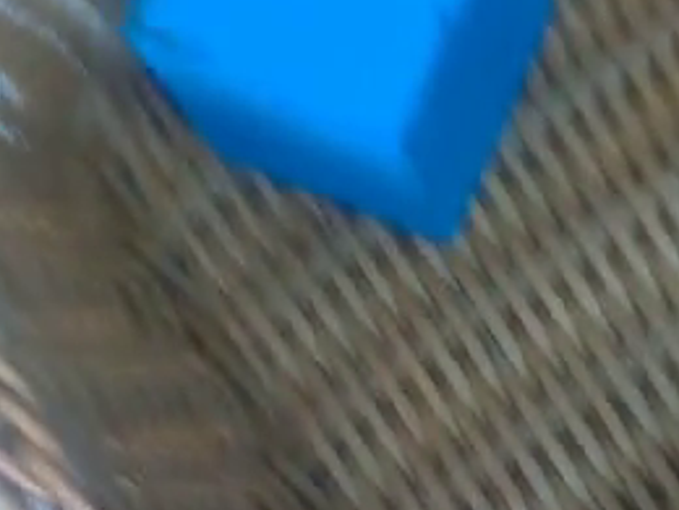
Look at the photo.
Find the blue cube. Give the pixel, then the depth in cm. Don't guess: give "None" if it isn't shown. 340,1, 25 cm
What's the distance from my viewpoint to pixel 58,411? No need to be exact. 25 cm
How far into the scene is pixel 30,87, counting from the camera? No need to be exact. 30 cm
